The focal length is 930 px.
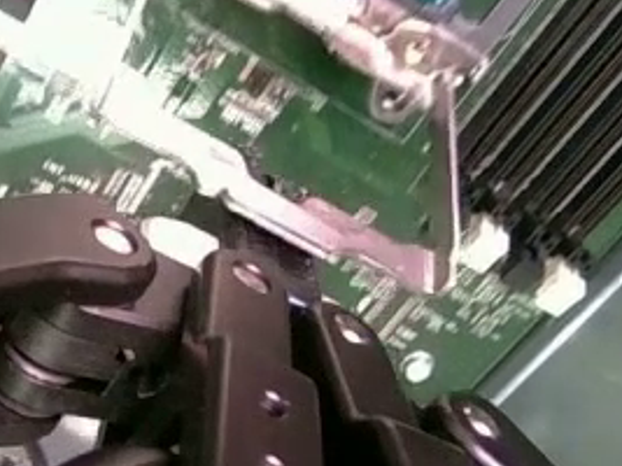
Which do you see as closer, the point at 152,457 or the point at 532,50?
the point at 152,457

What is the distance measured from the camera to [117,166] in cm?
20.0

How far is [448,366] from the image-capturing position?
23.3 centimetres

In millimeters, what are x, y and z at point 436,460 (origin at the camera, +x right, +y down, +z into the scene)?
(13, 24, 100)

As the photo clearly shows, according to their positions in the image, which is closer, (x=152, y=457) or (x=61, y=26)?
(x=152, y=457)

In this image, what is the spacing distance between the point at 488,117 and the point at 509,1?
0.024 metres

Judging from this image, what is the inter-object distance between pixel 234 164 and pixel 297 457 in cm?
8.1

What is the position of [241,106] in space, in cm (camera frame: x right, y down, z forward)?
(-1.5, -2.6, 19.6)

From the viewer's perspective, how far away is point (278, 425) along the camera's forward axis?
0.090m

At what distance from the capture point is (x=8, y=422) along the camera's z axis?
102mm

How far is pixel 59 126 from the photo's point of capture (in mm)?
194

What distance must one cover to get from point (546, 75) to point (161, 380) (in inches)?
4.55

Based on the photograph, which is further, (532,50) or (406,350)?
(406,350)

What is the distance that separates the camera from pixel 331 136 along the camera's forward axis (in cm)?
20.1

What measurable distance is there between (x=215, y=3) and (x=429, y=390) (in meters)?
0.110

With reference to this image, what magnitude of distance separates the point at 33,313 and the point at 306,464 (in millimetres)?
37

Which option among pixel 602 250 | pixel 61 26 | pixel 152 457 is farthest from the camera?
pixel 602 250

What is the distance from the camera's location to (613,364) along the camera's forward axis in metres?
0.204

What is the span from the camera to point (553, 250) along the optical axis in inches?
8.12

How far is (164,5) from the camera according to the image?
0.603 feet

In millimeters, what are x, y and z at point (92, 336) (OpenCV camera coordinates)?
(-26, 12, 106)

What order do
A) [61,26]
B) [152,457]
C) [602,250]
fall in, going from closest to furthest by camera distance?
[152,457]
[61,26]
[602,250]

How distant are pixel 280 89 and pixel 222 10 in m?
0.021
